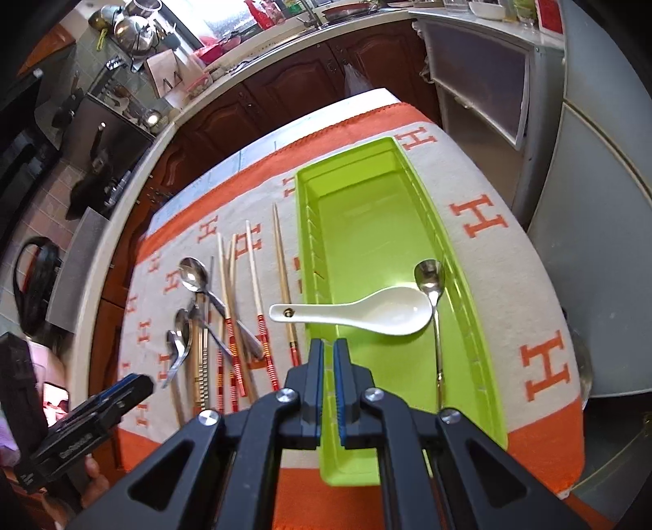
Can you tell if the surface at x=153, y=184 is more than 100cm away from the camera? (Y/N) N
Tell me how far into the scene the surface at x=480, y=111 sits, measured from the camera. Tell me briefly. Roughly 51.9cm.
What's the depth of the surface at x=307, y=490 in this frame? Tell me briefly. Depth: 16.2cm.
